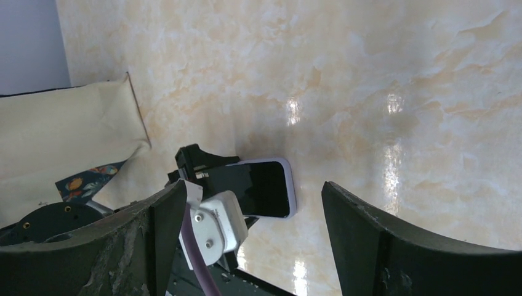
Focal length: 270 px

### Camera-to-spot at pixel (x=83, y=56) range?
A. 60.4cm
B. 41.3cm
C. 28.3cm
A

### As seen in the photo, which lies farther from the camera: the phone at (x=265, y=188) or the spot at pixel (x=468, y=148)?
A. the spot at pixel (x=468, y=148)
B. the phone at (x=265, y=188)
B

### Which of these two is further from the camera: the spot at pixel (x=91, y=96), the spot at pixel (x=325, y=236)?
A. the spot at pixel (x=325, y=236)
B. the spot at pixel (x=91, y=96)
B

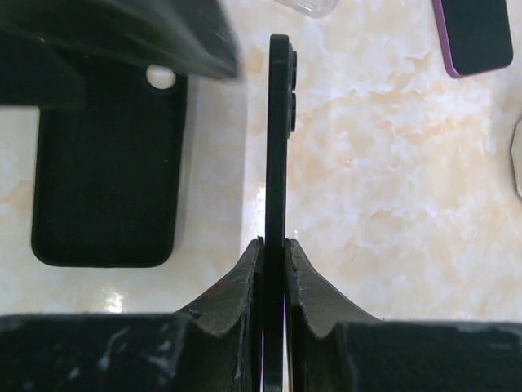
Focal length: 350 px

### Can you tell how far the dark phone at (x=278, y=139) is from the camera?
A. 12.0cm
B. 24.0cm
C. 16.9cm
A

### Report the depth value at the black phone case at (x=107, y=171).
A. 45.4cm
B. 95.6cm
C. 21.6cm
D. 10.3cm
C

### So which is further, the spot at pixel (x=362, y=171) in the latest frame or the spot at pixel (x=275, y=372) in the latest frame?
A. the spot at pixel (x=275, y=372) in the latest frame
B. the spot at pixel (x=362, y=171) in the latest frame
B

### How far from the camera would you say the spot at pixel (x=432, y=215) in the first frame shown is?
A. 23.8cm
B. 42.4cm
A

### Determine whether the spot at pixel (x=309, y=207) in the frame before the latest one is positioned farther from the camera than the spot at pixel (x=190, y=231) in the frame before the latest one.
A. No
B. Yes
B

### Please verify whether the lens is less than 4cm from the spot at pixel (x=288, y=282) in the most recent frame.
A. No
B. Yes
A

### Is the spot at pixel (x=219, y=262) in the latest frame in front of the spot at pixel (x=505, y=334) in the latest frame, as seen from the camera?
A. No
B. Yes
A

